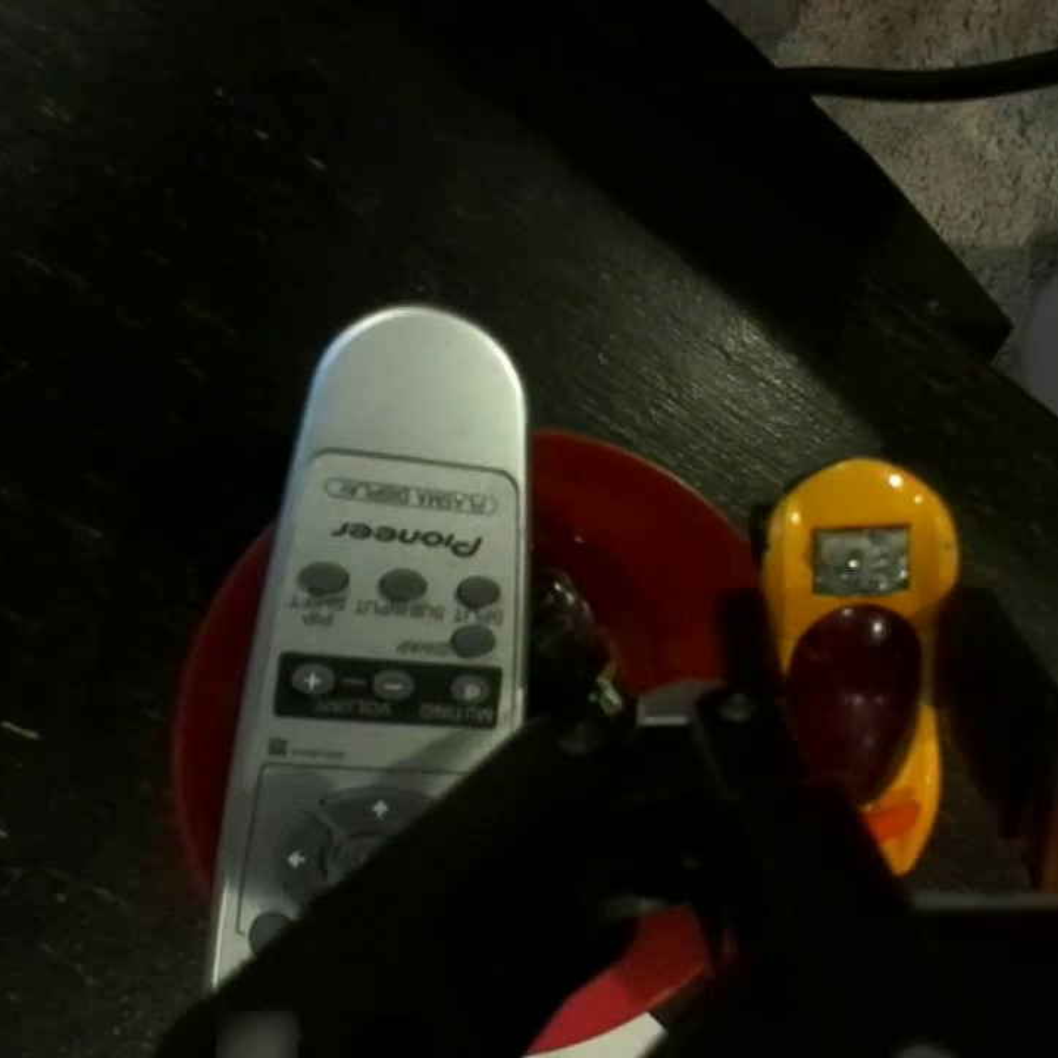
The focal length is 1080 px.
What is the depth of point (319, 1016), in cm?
8.2
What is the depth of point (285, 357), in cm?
23.5
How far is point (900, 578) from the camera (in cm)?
17.1
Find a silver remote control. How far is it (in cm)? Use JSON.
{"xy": [385, 678], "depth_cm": 17.1}
